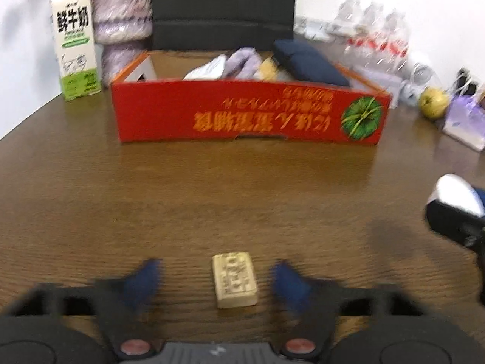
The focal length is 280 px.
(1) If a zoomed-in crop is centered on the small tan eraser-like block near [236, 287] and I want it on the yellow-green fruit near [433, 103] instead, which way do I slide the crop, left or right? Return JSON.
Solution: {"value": "right"}
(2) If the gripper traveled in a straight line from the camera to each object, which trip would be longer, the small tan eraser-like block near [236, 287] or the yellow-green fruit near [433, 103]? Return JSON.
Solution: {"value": "the yellow-green fruit"}
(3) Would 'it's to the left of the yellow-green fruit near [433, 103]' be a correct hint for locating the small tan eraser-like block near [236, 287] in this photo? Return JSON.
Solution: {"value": "yes"}
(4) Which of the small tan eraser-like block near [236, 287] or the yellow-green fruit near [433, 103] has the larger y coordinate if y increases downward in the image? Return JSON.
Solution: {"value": "the small tan eraser-like block"}
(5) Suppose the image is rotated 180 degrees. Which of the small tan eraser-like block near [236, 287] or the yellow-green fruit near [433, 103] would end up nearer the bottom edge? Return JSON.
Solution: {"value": "the yellow-green fruit"}
